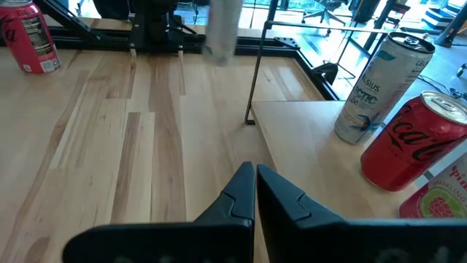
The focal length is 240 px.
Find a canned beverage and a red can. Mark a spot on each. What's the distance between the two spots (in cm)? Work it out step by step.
Canned beverage: pixel (438, 201), depth ≈ 23.2 cm
Red can: pixel (425, 130), depth ≈ 24.2 cm
Difference across the image ≈ 7.0 cm
Depth difference = 24.2 - 23.2 = 1.0 cm
Straight-line distance = √(difference across the image² + depth difference²) = √(7.0² + 1.0²) = 7.1 cm
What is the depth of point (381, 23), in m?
2.992
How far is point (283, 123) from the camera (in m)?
0.380
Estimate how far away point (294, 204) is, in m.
0.067
